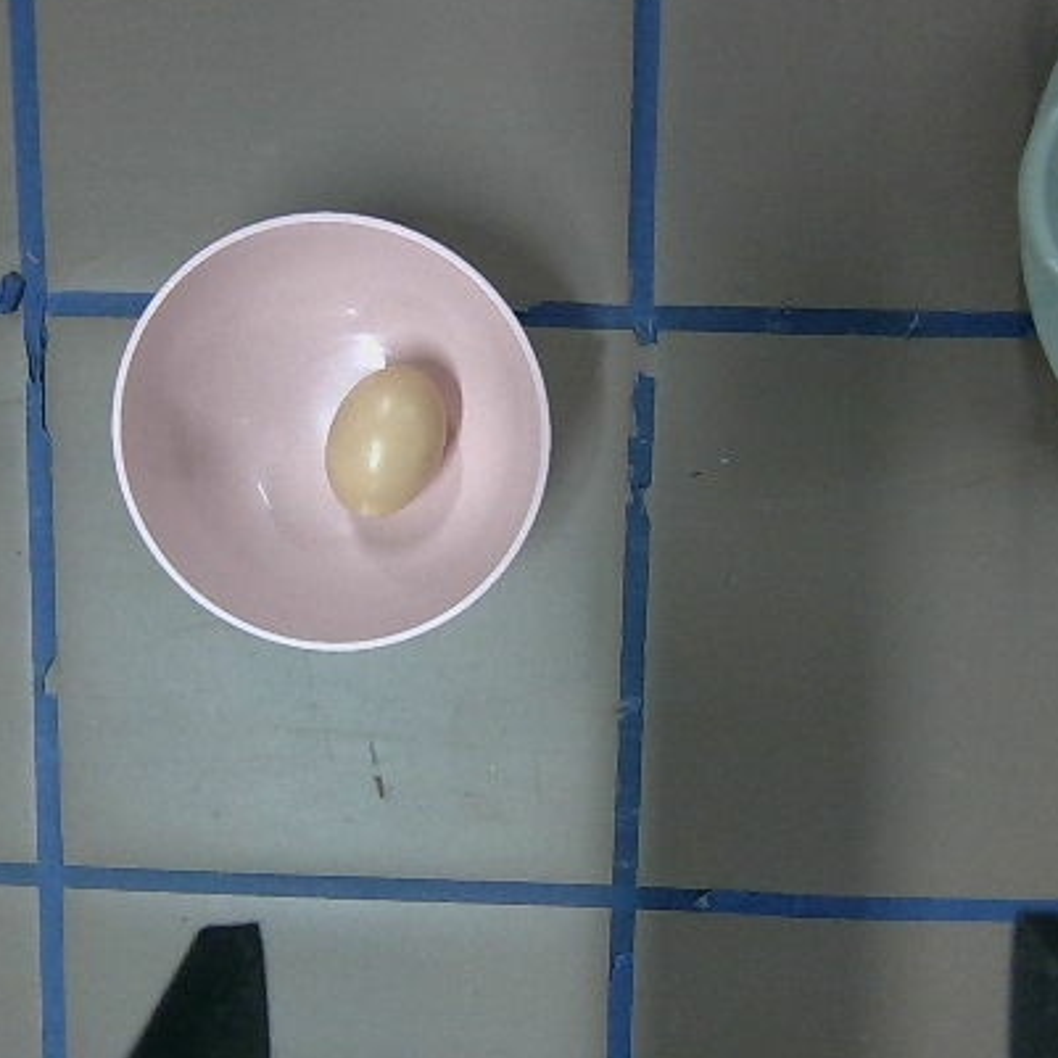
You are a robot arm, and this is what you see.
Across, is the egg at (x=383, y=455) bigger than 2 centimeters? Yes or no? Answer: yes
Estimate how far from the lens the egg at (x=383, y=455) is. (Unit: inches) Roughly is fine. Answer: approximately 17 inches
